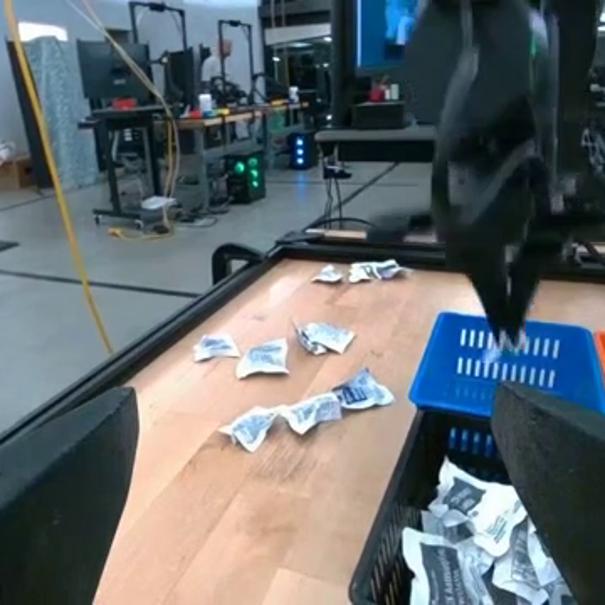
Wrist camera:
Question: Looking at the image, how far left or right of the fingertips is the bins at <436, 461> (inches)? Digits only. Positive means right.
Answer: 3.8

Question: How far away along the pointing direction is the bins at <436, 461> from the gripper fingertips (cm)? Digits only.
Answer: 18.9

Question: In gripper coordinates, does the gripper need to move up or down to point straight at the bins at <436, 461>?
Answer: down

